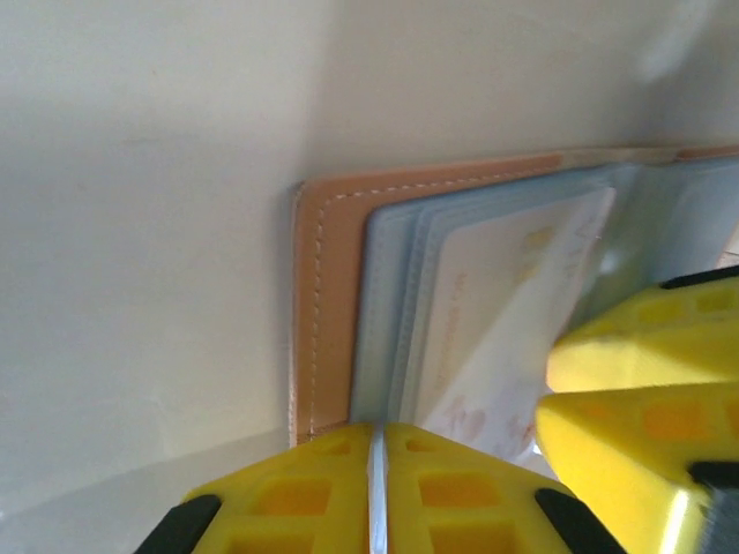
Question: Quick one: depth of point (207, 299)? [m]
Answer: 0.069 meters

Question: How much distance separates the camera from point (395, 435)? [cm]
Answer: 8.3 centimeters

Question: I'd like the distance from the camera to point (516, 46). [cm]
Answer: 7.7 centimeters

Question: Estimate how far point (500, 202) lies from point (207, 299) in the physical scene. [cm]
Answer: 5.4 centimeters

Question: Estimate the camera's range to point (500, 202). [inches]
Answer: 3.3 inches

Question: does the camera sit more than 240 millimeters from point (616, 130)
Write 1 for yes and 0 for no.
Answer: 0

